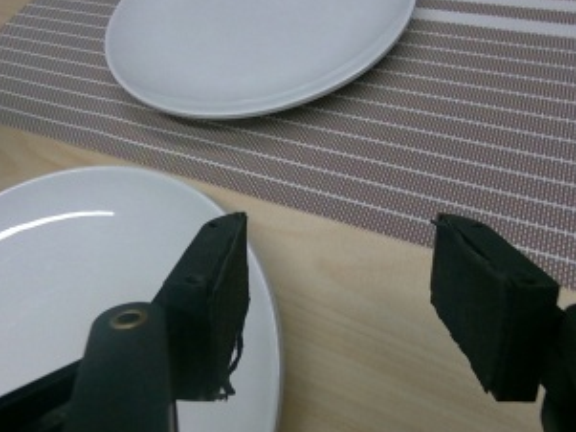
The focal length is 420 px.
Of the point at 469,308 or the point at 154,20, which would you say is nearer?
the point at 469,308

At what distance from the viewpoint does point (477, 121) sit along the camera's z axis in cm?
20.7

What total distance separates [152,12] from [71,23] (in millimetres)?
76

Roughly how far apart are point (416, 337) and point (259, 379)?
63mm

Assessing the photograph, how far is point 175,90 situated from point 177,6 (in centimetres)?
9.7

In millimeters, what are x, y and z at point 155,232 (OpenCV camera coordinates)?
(-62, 8, 200)

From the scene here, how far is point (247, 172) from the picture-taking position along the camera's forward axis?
8.64 inches

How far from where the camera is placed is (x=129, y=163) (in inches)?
9.41

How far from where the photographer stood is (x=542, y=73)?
215 millimetres

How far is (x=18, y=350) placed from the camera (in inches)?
7.54

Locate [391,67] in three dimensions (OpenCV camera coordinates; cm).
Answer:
(6.0, -8.6, 23.8)

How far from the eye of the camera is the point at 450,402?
5.85 inches

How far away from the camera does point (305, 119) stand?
0.230 m

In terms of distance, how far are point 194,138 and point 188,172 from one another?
24 millimetres

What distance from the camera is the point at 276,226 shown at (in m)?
0.200

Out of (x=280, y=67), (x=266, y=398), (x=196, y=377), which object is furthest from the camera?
(x=280, y=67)

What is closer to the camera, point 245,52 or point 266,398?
point 266,398

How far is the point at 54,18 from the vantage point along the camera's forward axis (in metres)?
0.335

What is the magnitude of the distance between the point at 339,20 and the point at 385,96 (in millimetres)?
70

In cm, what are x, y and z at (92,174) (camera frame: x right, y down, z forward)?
(-9.5, -2.0, 20.7)

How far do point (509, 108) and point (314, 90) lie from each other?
0.330 feet

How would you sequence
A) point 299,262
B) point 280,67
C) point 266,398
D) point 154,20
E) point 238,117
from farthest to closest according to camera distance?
1. point 154,20
2. point 280,67
3. point 238,117
4. point 299,262
5. point 266,398

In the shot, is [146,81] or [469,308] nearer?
[469,308]
